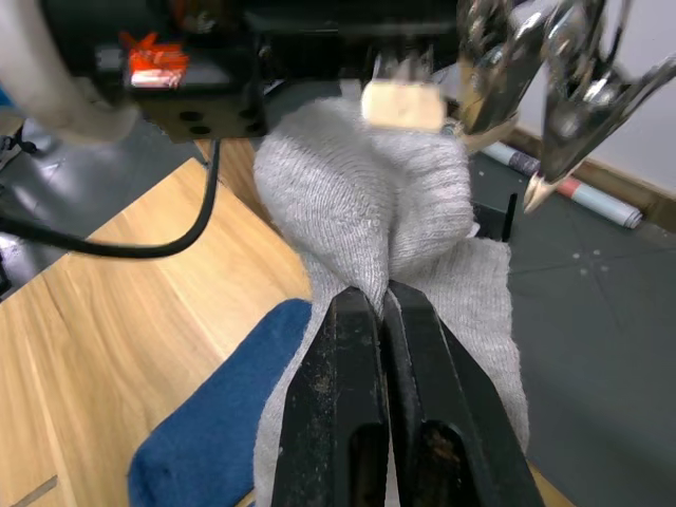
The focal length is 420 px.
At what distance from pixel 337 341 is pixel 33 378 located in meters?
0.412

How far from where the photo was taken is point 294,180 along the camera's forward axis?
101 millimetres

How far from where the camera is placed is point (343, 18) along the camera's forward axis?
10.6 centimetres

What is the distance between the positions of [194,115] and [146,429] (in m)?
0.283

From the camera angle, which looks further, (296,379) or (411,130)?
(411,130)

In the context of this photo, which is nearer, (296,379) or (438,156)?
(296,379)

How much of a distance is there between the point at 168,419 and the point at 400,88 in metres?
0.282

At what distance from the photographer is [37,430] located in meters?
0.332

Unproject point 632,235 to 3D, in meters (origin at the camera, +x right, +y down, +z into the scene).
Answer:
(0.765, -0.040, 1.059)

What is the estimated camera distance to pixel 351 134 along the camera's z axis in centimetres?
10.6

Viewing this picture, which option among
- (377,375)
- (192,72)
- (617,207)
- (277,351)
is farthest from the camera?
(617,207)

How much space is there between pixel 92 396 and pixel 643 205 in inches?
48.95

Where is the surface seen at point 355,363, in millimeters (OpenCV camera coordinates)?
(3, 18, 66)

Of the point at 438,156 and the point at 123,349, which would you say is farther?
the point at 123,349

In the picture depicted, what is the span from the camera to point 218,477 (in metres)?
0.267

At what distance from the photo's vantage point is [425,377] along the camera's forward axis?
0.210 feet

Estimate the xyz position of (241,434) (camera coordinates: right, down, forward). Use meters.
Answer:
(-0.066, 0.126, 0.280)

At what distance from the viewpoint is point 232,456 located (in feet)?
0.897

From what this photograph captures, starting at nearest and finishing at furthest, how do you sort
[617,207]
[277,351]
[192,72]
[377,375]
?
1. [377,375]
2. [192,72]
3. [277,351]
4. [617,207]

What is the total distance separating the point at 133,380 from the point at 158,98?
304 millimetres

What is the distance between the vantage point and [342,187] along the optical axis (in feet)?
0.322

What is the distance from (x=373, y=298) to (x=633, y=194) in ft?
4.032

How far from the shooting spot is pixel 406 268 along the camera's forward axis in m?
0.106
